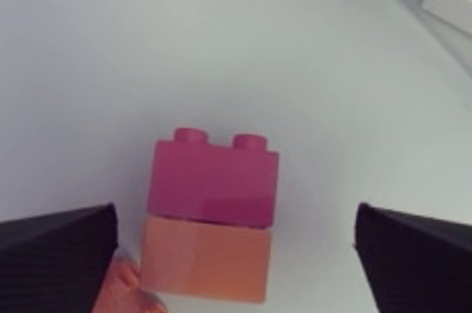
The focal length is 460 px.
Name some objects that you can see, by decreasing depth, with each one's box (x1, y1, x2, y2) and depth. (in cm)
magenta toy brick: [146, 128, 279, 228], 11.4 cm
orange toy brick: [142, 215, 271, 303], 10.8 cm

